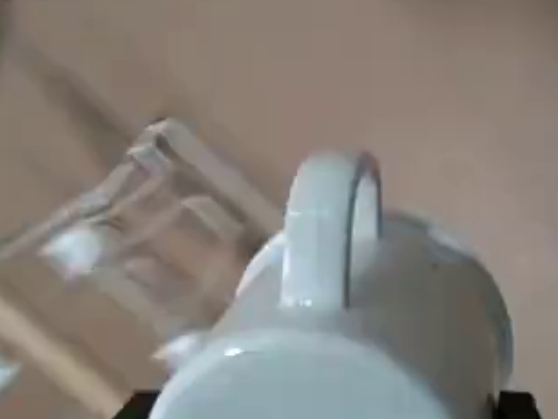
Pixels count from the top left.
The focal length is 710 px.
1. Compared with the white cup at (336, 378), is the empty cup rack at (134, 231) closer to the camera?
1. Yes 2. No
2.
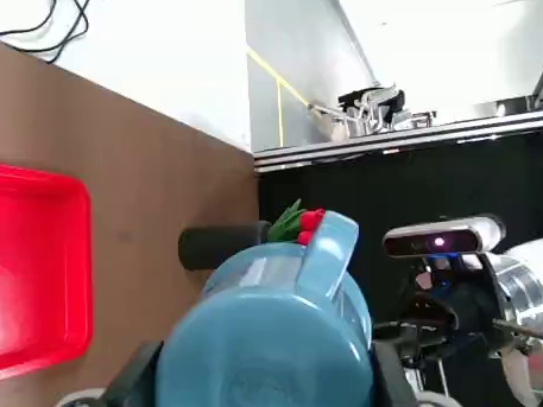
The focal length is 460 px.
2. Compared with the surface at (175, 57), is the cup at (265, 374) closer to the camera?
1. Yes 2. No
1.
